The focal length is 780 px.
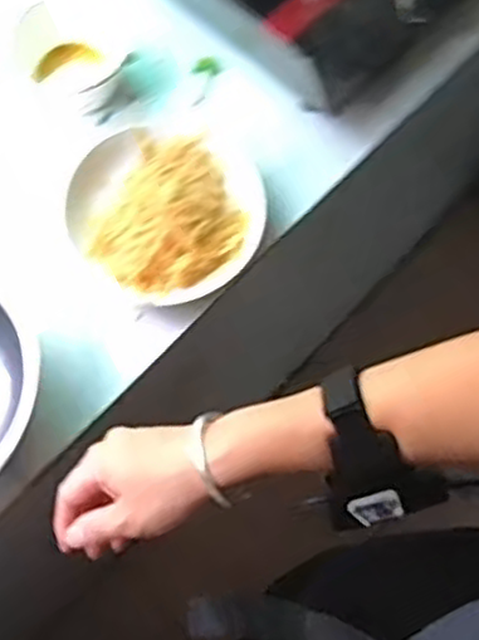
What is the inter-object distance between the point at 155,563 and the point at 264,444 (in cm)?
77.0

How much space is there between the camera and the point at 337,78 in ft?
2.407

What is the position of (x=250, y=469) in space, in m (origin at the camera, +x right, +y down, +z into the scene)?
(0.005, 0.084, 0.461)

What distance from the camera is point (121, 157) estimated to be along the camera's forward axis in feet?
2.316

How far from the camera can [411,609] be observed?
0.651 metres

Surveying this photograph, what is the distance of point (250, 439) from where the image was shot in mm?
463

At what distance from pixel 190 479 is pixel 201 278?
257 mm

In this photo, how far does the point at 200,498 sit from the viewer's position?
46.8 centimetres

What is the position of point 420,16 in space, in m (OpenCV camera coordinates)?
(0.178, -0.302, 0.773)

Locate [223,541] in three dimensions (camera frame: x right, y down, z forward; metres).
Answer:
(-0.028, 0.316, 1.176)

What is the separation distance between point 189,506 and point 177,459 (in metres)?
0.027

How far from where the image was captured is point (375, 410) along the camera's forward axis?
0.437 metres

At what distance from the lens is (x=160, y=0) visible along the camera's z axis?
2.602 feet

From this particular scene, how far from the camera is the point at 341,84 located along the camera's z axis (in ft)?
2.420

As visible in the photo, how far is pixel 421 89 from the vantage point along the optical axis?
0.797 m
